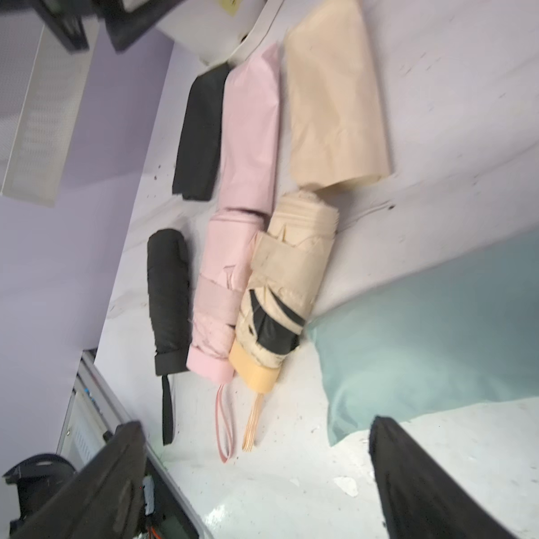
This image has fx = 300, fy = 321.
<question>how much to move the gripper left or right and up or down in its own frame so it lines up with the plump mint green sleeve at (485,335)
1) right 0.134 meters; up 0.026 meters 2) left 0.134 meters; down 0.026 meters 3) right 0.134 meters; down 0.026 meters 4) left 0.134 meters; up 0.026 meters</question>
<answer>3)</answer>
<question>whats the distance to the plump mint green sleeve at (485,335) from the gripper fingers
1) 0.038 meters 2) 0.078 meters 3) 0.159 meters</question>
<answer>3)</answer>
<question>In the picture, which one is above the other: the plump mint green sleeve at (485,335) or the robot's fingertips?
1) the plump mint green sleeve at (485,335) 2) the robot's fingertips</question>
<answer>1)</answer>
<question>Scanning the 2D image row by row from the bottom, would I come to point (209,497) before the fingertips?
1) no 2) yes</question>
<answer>2)</answer>
